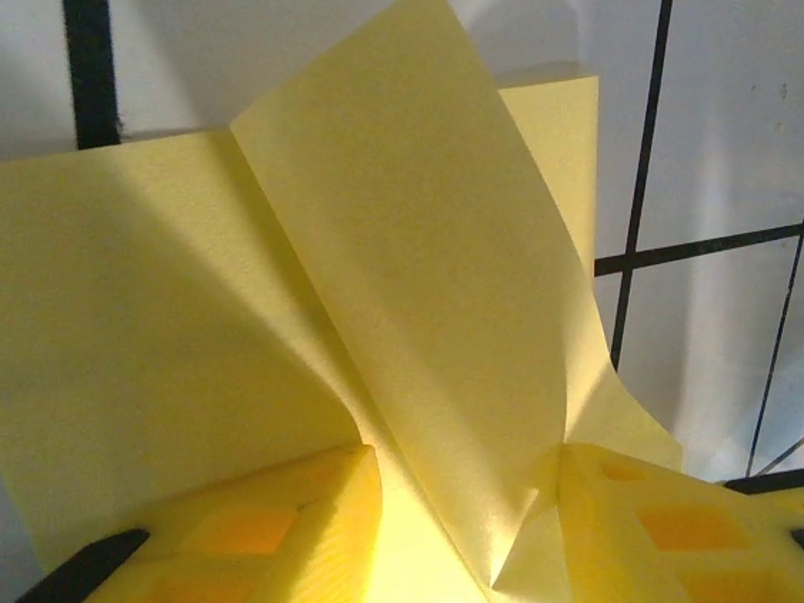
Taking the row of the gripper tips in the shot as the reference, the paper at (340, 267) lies above it.
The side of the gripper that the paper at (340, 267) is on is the left.
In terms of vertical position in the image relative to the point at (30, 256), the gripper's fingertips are further down.
